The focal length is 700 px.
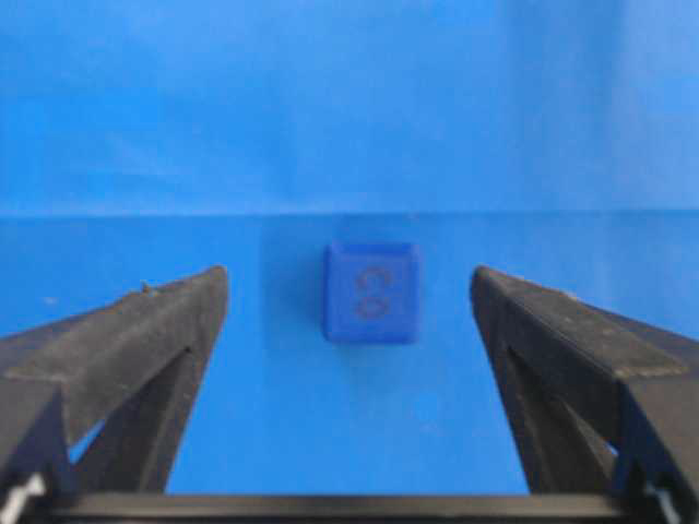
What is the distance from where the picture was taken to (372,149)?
13.09 inches

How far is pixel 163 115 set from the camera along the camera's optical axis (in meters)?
0.333

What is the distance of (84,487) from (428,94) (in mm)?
258

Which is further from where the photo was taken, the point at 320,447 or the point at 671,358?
the point at 320,447

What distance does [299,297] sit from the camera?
328 mm

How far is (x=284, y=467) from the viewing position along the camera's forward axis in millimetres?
322

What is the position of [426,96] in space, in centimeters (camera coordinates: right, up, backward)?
(4.2, 7.7, -33.3)

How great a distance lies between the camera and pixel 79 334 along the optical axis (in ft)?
0.370

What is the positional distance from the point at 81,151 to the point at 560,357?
280 mm

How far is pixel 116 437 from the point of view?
0.131 m

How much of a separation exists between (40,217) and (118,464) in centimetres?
23.4

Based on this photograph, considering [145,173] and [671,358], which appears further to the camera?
[145,173]

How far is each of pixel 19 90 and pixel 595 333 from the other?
0.309 metres

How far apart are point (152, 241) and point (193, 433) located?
92mm

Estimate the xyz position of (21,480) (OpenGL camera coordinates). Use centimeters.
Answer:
(-4.1, -2.9, -8.9)

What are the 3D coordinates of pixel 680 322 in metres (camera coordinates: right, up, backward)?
(0.163, -0.031, -0.328)

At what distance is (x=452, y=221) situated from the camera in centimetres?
33.1

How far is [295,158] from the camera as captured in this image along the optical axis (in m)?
0.332

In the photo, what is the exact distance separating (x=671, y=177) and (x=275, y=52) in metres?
0.198

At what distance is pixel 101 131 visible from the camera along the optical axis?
0.332 metres
